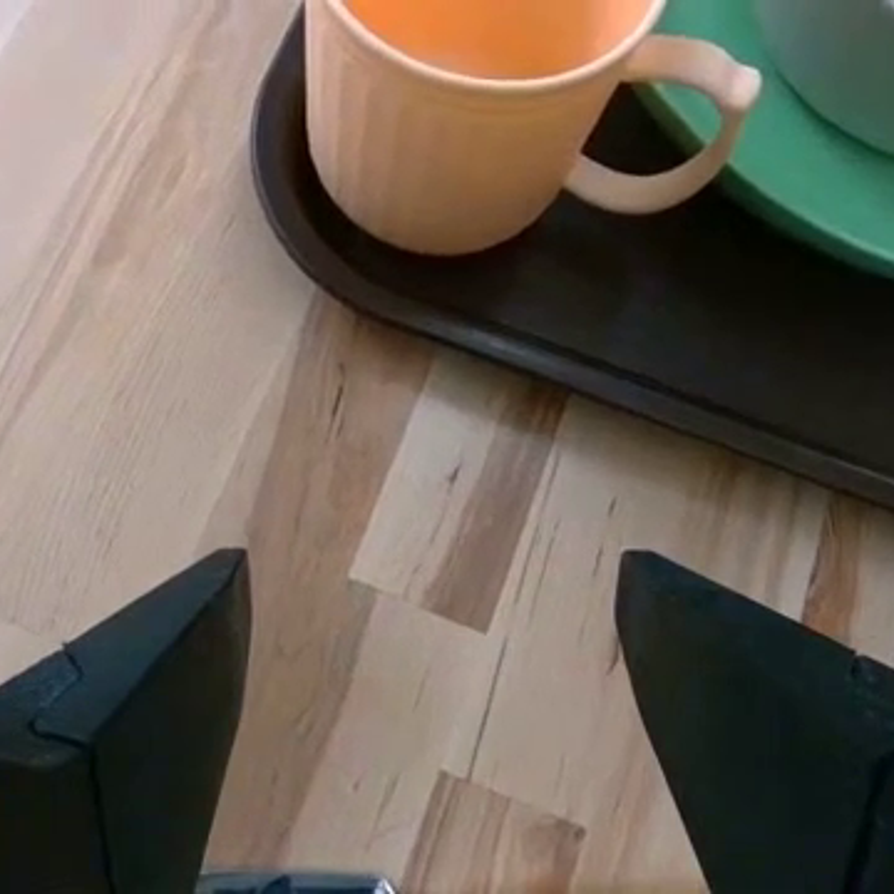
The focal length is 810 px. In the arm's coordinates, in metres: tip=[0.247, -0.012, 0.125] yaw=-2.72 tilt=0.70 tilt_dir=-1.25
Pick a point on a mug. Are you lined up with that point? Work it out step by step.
Mug: pixel (480, 112)
Going straight down, the gripper lands at: (375, 672)
Gap right in the picture ≈ 0.017 m
Gap up in the picture ≈ 0.116 m
Picture right, in the arm's axes = (cos(yaw), sin(yaw)) = (cos(-2.72), sin(-2.72)) = (-0.912, -0.409)
Picture up, in the arm's axes = (-sin(yaw), cos(yaw)) = (0.409, -0.912)
Move = gap right × picture right + gap up × picture up = 0.017 × (-0.912, -0.409) + 0.116 × (0.409, -0.912) = (0.032, -0.113) m
New position = tip + move = (0.247, -0.012) + (0.032, -0.113) = (0.279, -0.125) m
Distance to move = √(0.032² + (-0.113)²) = 0.117 m
Lined up (within 0.02 m)? 0.117 ≥ 0.02, so no
